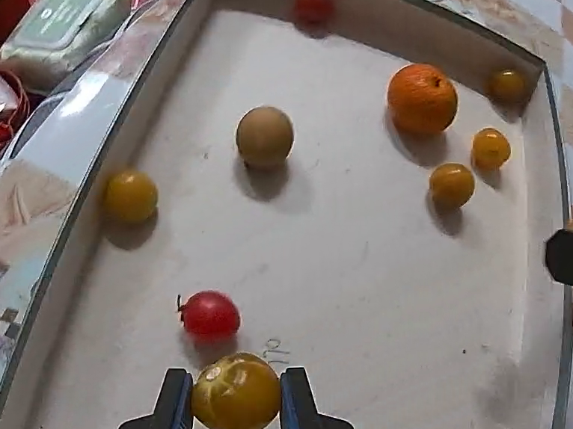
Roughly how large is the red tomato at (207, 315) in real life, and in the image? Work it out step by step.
True span ≈ 2.0 cm
Opposite edges: (182, 322), (237, 309)
Apparent span = √((237 − 182)² + (322 − 309)²) = 57 px
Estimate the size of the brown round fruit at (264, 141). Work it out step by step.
True span ≈ 2.7 cm
Opposite edges: (264, 106), (264, 169)
Apparent span = 169 − 106 = 63 px
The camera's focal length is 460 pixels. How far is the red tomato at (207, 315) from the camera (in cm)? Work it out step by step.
Distance = focal length × true span ÷ apparent span = 460 × 2.0 ÷ 57 = 16.1 cm
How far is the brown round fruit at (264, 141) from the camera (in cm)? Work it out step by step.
Distance = focal length × true span ÷ apparent span = 460 × 2.7 ÷ 63 = 19.7 cm
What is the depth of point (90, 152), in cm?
20.4
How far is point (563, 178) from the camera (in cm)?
19.0
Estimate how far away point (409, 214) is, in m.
0.204
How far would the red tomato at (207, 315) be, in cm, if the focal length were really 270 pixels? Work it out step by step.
Distance = focal length × true span ÷ apparent span = 270 × 2.0 ÷ 57 = 9.5 cm
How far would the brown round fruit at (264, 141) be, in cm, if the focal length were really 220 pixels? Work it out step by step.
Distance = focal length × true span ÷ apparent span = 220 × 2.7 ÷ 63 = 9.4 cm
